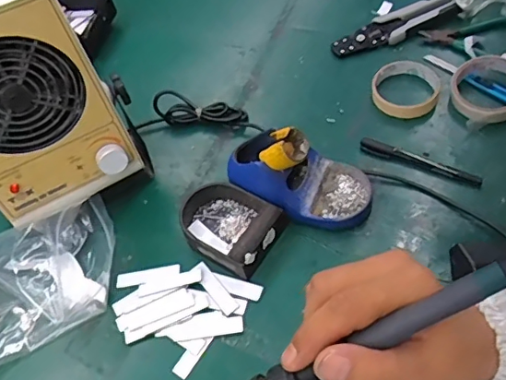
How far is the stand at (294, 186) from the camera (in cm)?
54.5
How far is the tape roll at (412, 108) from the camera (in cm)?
65.2
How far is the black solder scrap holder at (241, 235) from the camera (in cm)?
54.4
